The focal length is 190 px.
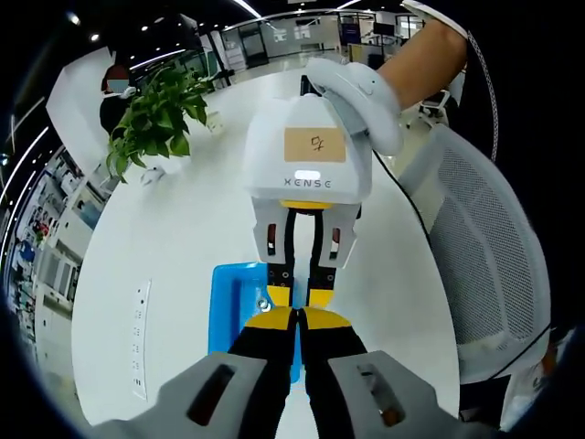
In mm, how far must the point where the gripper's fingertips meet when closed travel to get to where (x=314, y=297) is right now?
48

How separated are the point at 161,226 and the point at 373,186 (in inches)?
20.80

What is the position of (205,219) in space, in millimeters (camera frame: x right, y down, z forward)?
(-206, -3, 404)

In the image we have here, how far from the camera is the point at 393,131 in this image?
7.5 cm

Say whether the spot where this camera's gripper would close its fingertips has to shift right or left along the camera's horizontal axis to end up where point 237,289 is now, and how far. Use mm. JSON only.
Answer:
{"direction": "left", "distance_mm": 101}

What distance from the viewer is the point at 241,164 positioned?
19.66 inches

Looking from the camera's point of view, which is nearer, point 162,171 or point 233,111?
point 162,171

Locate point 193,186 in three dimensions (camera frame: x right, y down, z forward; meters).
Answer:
(-0.293, -0.097, 0.489)

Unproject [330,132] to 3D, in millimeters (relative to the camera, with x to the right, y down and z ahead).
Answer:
(14, -37, 75)

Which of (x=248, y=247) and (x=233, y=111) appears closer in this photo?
(x=248, y=247)

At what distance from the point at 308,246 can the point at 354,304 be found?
0.123 metres

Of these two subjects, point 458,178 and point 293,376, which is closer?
point 293,376

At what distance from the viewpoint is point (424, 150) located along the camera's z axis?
298 mm

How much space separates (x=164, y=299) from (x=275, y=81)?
130.8 cm

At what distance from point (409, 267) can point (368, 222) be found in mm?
108

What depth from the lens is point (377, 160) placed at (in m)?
0.419

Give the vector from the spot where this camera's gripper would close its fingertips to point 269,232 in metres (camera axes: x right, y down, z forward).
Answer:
(-0.026, -0.048, 0.040)

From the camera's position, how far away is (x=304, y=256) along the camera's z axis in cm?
31.5

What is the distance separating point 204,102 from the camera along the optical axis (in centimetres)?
46.5

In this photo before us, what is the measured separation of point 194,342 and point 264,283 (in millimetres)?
170

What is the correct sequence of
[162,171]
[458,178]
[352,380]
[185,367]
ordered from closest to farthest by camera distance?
[352,380] < [185,367] < [458,178] < [162,171]

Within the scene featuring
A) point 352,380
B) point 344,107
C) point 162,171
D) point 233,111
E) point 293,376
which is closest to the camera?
point 352,380

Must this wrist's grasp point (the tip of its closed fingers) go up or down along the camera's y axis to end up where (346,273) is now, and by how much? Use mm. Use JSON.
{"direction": "down", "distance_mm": 24}

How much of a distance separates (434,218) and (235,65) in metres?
6.182

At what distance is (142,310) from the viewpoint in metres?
0.288

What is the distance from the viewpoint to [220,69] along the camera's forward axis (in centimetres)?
120.0

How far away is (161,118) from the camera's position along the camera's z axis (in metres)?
0.345
